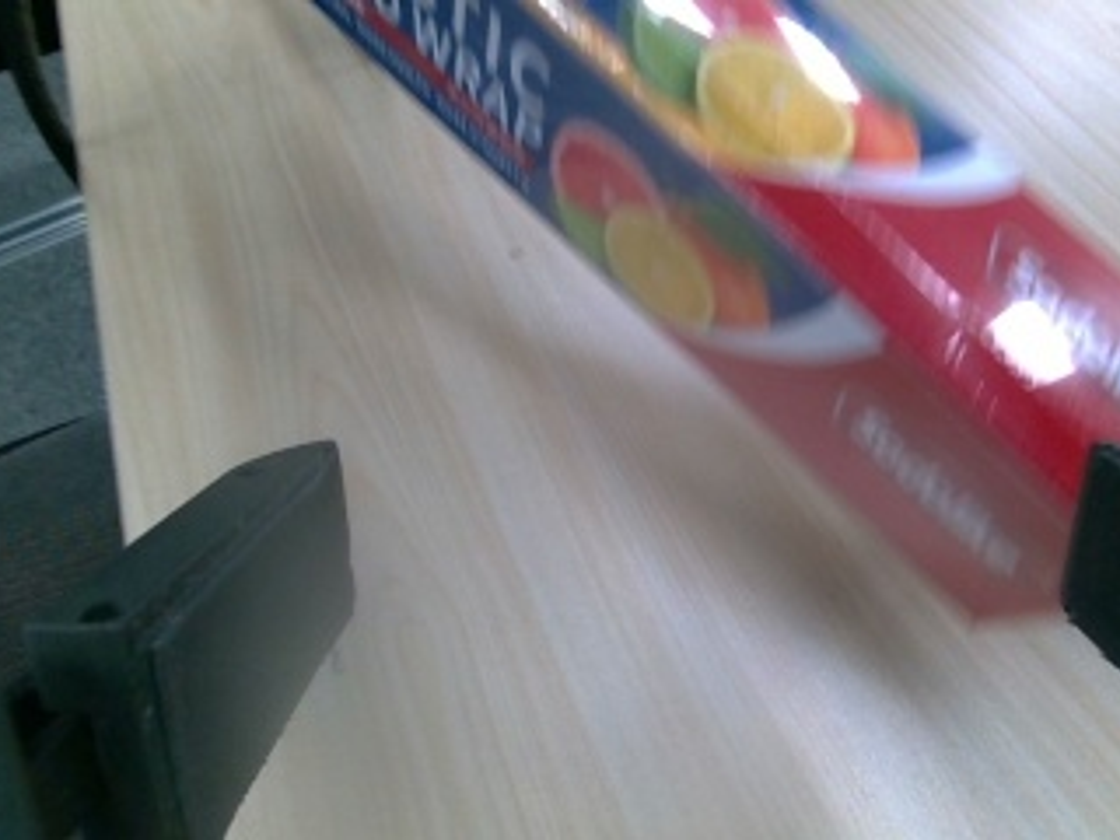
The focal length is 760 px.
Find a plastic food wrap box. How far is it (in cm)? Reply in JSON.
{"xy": [824, 236], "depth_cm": 14.5}
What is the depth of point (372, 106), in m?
0.330
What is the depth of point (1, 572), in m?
0.321
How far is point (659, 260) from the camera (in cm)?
17.4
